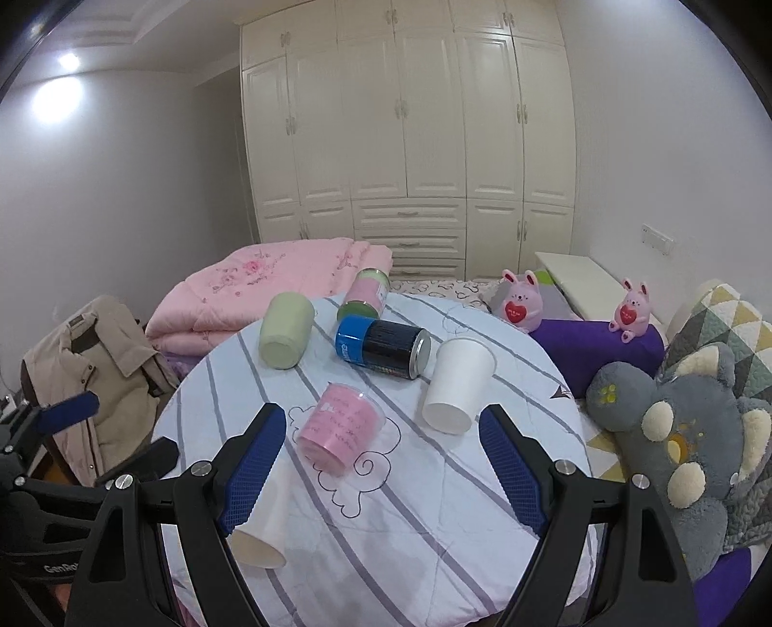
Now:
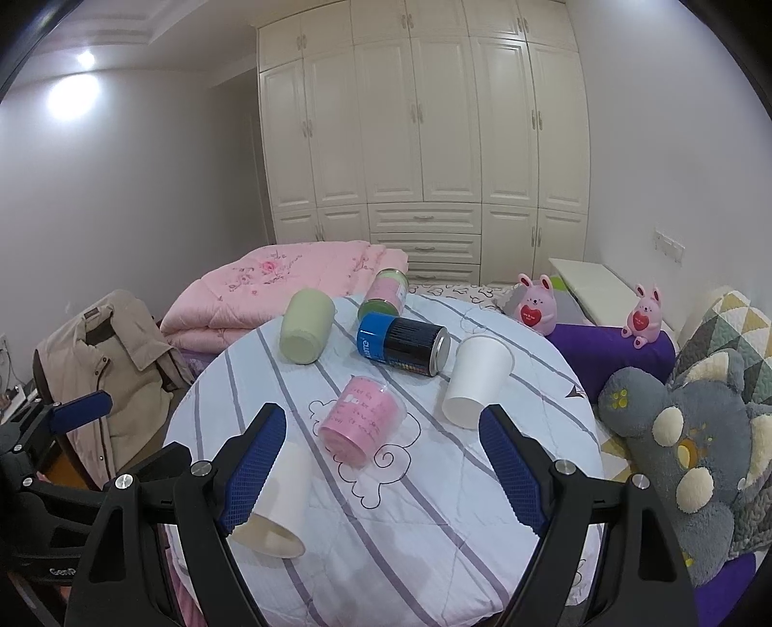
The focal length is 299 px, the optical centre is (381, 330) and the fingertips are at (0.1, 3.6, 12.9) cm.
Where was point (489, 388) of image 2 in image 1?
[470, 392]
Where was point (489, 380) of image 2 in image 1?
[471, 383]
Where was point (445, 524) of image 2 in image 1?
[426, 533]
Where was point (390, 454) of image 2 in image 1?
[369, 461]
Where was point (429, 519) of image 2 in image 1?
[410, 527]
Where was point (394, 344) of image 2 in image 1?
[374, 347]
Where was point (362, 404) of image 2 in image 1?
[339, 412]
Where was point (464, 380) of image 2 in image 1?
[444, 384]
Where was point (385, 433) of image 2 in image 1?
[365, 440]
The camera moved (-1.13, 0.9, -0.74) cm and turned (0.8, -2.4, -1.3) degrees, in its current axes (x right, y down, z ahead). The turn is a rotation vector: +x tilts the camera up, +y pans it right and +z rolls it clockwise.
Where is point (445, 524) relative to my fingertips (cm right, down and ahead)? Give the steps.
Match in image 1: (426, 533)
Lens distortion: too large to triangulate
Depth by eye ≈ 20.2 cm
Right of the camera ≈ 5.2 cm
Down from the camera ≈ 15.9 cm
Offset = (right, down, depth) - fingertips = (5.2, 15.9, 20.2) - (0.1, 3.6, 12.9) = (5.1, 12.3, 7.3) cm
Between the fingers? no
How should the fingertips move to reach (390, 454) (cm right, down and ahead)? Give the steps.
Match in image 1: (369, 461)
Lens distortion: too large to triangulate
Depth by eye ≈ 27.4 cm
Right of the camera ≈ 0.9 cm
Down from the camera ≈ 12.2 cm
Offset = (right, down, depth) - fingertips = (0.9, 12.2, 27.4) - (0.1, 3.6, 12.9) = (0.8, 8.6, 14.5) cm
Between the fingers? no
